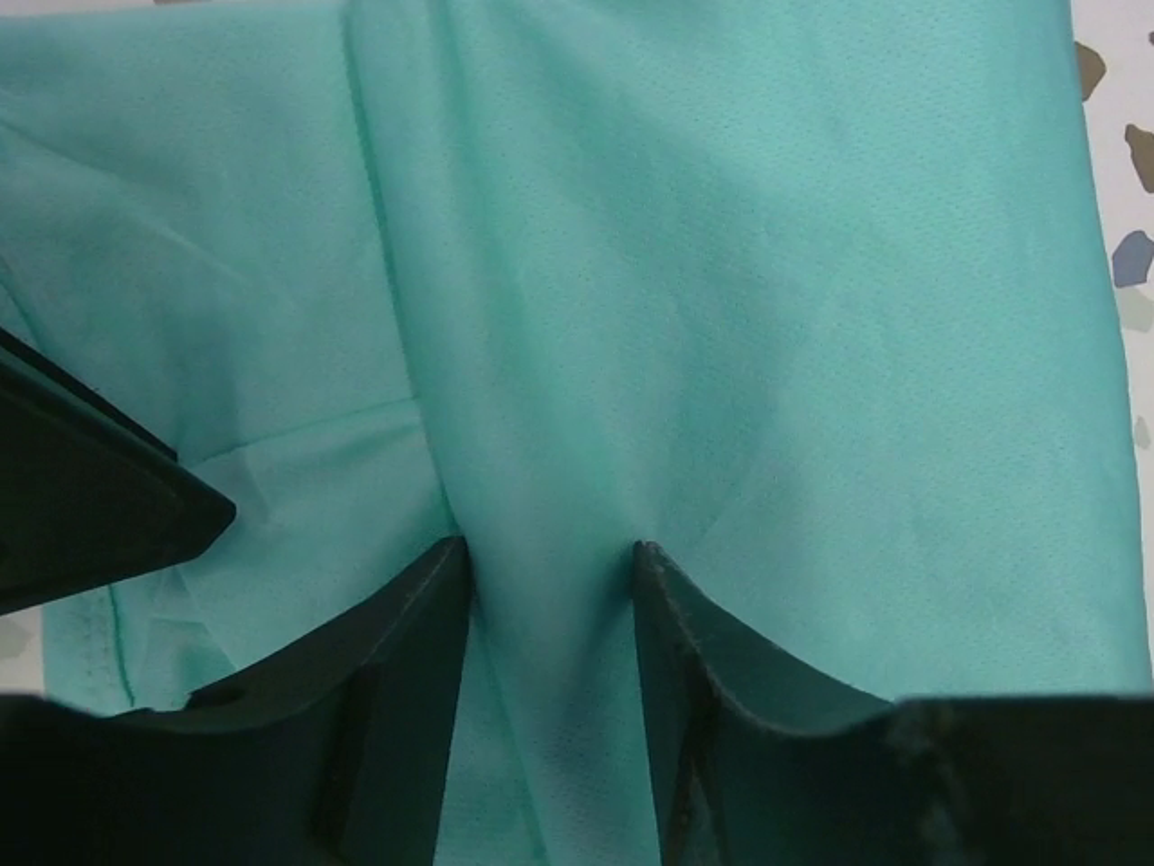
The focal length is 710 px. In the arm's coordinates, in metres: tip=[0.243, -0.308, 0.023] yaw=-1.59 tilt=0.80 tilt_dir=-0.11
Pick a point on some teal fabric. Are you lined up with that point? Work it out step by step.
Teal fabric: pixel (731, 280)
Going straight down, the gripper lands at: (549, 554)
Gap right in the picture ≈ 0.037 m
Gap up in the picture ≈ 0.057 m
Picture right, in the arm's axes = (cos(yaw), sin(yaw)) = (cos(-1.59), sin(-1.59)) = (-0.019, -1.000)
Picture up, in the arm's axes = (-sin(yaw), cos(yaw)) = (1.000, -0.019)
Move = gap right × picture right + gap up × picture up = 0.037 × (-0.019, -1.000) + 0.057 × (1.000, -0.019) = (0.056, -0.038) m
Goal = tip + move = (0.243, -0.308) + (0.056, -0.038) = (0.299, -0.346) m
Distance to move = √(0.056² + (-0.038)²) = 0.068 m
Lined up (within 0.02 m)? 0.068 ≥ 0.02, so no
